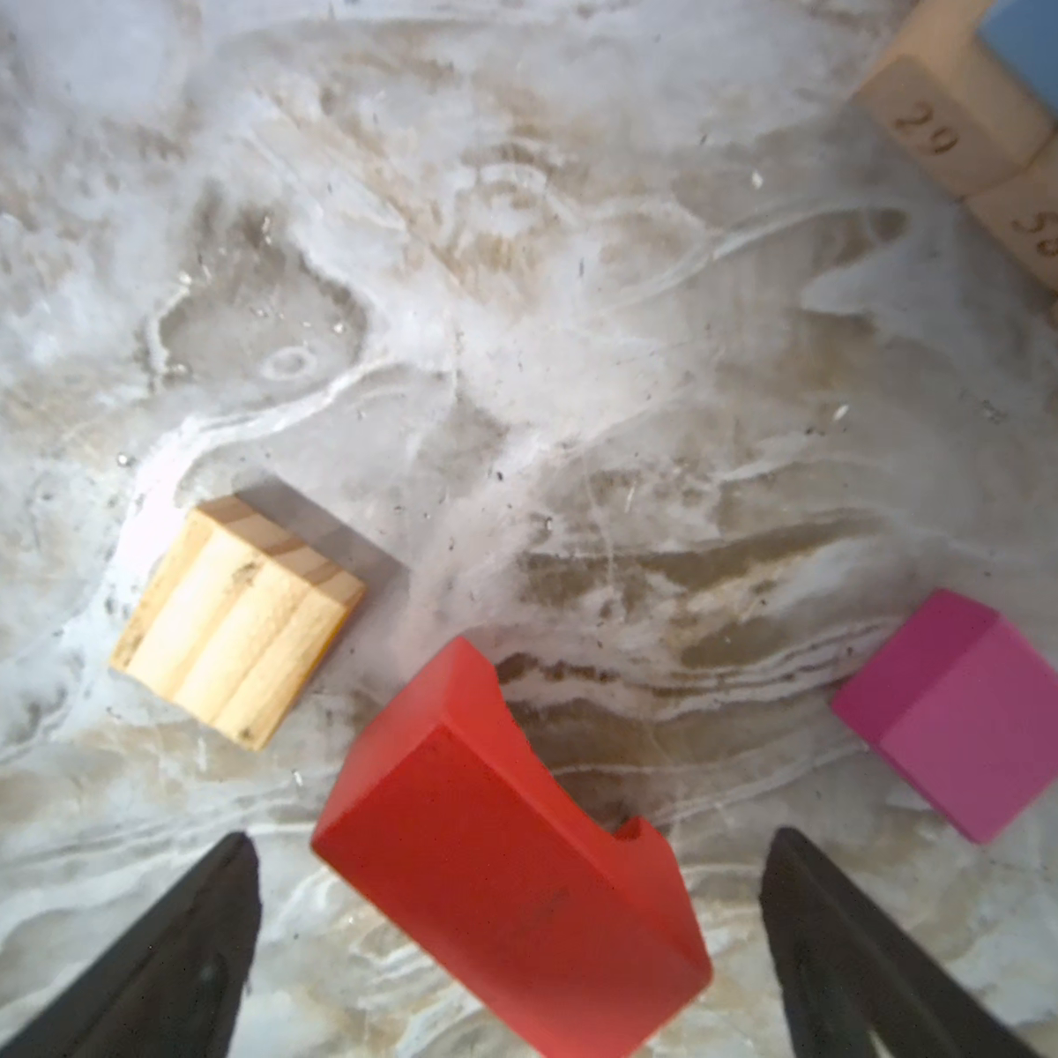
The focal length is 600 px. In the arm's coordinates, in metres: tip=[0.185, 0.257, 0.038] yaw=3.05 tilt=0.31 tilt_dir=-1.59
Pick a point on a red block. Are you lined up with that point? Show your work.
Red block: pixel (546, 905)
Spot straight below the gripper: (506, 864)
Offset right in the image: about 0.006 m
Offset up in the image: about 0.000 m
Image right, in the arm's axes = (cos(yaw), sin(yaw)) = (cos(3.05), sin(3.05)) = (-0.996, 0.091)
Image up, in the arm's axes = (-sin(yaw), cos(yaw)) = (-0.091, -0.996)
Move = offset right * image right + offset up * image up = 0.006 * (-0.996, 0.091) + 0.000 * (-0.091, -0.996) = (-0.006, 0.001) m
Goal = tip + move = (0.185, 0.257) + (-0.006, 0.001) = (0.179, 0.258) m
Length of the move = sqrt((-0.006)^2 + 0.001^2) = 0.006 m
Lined up (within 0.02 m)? 0.006 < 0.02, so yes
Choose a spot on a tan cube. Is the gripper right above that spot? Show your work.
Tan cube: pixel (246, 604)
Spot straight below the gripper: (506, 864)
Offset right in the image: about -0.043 m
Offset up in the image: about 0.037 m
Image right, in the arm's axes = (cos(yaw), sin(yaw)) = (cos(3.05), sin(3.05)) = (-0.996, 0.091)
Image up, in the arm's axes = (-sin(yaw), cos(yaw)) = (-0.091, -0.996)
Move = offset right * image right + offset up * image up = -0.043 * (-0.996, 0.091) + 0.037 * (-0.091, -0.996) = (0.039, -0.041) m
Goal = tip + move = (0.185, 0.257) + (0.039, -0.041) = (0.224, 0.216) m
Length of the move = sqrt(0.039^2 + (-0.041)^2) = 0.057 m
Lined up (within 0.02 m)? 0.057 >= 0.02, so no
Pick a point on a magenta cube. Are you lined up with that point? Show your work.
Magenta cube: pixel (957, 699)
Spot straight below the gripper: (506, 864)
Offset right in the image: about 0.076 m
Offset up in the image: about 0.021 m
Image right, in the arm's axes = (cos(yaw), sin(yaw)) = (cos(3.05), sin(3.05)) = (-0.996, 0.091)
Image up, in the arm's axes = (-sin(yaw), cos(yaw)) = (-0.091, -0.996)
Move = offset right * image right + offset up * image up = 0.076 * (-0.996, 0.091) + 0.021 * (-0.091, -0.996) = (-0.078, -0.014) m
Goal = tip + move = (0.185, 0.257) + (-0.078, -0.014) = (0.107, 0.243) m
Length of the move = sqrt((-0.078)^2 + (-0.014)^2) = 0.079 m
Lined up (within 0.02 m)? 0.079 >= 0.02, so no
